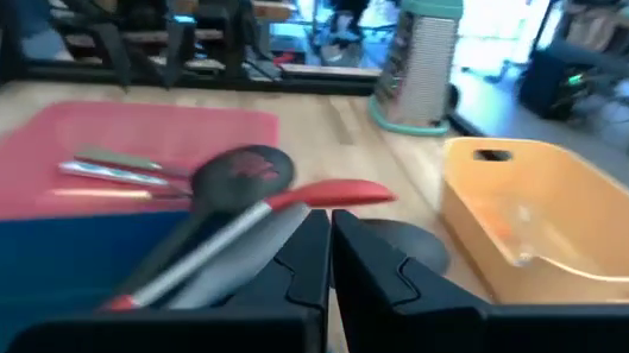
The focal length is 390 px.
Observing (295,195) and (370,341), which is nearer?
(370,341)

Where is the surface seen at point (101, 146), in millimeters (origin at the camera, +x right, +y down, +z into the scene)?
(-256, -36, 454)

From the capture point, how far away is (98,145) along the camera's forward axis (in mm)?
454

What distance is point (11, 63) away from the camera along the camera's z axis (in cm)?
60.4

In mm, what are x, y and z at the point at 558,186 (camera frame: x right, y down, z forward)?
(258, 10, 417)

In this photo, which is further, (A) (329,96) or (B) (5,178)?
(A) (329,96)

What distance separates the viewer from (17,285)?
27.7 cm

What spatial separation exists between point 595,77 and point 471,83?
1043 millimetres

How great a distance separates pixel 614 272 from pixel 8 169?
0.556m

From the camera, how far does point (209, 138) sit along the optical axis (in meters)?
0.469

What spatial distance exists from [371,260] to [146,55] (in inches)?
18.32

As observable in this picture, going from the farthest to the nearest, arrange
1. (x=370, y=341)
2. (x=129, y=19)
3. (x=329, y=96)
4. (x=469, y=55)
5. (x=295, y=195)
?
(x=469, y=55) > (x=329, y=96) > (x=129, y=19) > (x=295, y=195) > (x=370, y=341)

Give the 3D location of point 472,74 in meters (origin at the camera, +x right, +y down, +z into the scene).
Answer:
(1.644, -1.067, 4.056)

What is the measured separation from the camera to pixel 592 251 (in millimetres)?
374

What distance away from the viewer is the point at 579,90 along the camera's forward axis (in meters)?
3.127

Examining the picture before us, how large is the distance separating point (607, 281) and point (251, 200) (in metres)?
0.234

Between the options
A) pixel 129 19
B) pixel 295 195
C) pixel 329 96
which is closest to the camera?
pixel 295 195

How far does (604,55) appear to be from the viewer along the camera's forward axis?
302.6 centimetres

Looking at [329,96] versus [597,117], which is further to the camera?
[597,117]

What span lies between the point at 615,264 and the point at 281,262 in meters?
0.394

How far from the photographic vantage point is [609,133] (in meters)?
2.980

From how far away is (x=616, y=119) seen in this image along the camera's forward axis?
2.984 metres

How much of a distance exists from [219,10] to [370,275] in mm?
430
